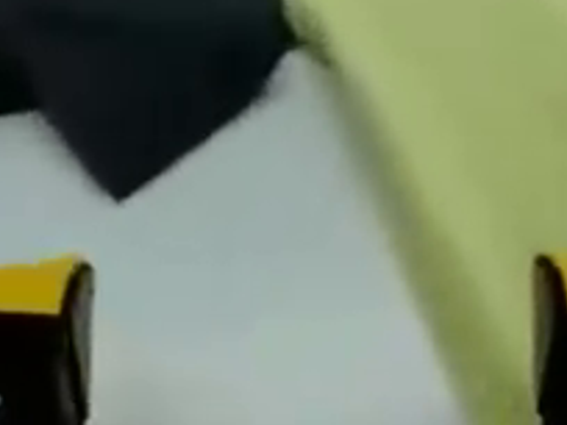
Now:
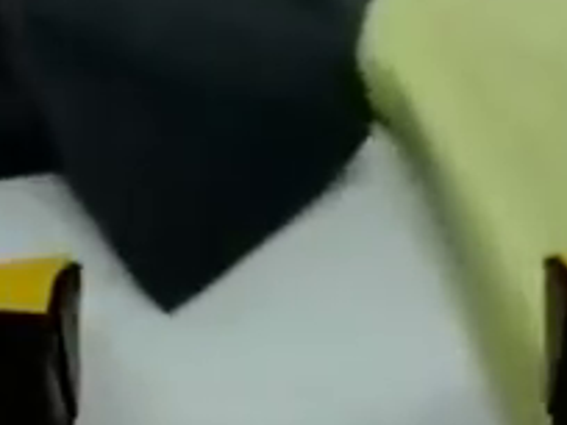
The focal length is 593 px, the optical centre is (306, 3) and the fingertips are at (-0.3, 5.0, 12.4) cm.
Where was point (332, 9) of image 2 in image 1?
out of view
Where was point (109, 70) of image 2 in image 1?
[75, 28]
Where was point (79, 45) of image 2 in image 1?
[50, 12]
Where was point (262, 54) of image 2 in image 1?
[203, 6]
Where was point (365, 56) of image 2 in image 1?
[293, 2]
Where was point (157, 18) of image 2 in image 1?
out of view
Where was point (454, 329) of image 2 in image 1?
[386, 256]
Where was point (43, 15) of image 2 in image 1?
out of view
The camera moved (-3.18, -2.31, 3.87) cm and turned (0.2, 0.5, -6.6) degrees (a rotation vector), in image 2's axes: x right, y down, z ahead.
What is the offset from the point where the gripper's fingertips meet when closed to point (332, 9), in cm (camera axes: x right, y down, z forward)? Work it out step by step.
Same point in image 1: out of view, so can't triangulate
Estimated depth ≈ 25.3 cm
Right of the camera = (x − centre x) × depth / focal length = (332 − 306) × 25.3 / 593 = 1.1 cm
Down from the camera = (y − centre y) × depth / focal length = (9 − 3) × 25.3 / 593 = 0.3 cm
From the fingertips = (right, down, depth) − fingertips = (1.1, 0.3, 25.3) − (-0.3, 5.0, 12.4) = (1.4, -4.7, 12.9) cm
Between the fingers? no
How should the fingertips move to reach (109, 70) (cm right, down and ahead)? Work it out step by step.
Same point in image 1: (75, 28)
Lens distortion: large, but it has little effect on this depth
Corrected for the turn = (75, 28) rotated by (-0.2, -0.5, 6.6) degrees = (68, 3)
Disparity in y = 3 − 70 = -67 px
Pixels from centre = 3 − 3 = 0 px
Depth = (focal length × move down − pixels from centre × move ahead) / disparity = (593 × (-2.31) − 0 × 3.87) / (-67) = (-1369.83 − 0) / (-67) = -1369.83 / (-67) = 20.4 cm
Right of the camera ≈ -7.1 cm
Down from the camera ≈ 2.4 cm
From the fingertips = (right, down, depth) − fingertips = (-7.1, 2.4, 20.4) − (-0.3, 5.0, 12.4) = (-6.8, -2.6, 8.0) cm
Between the fingers? no
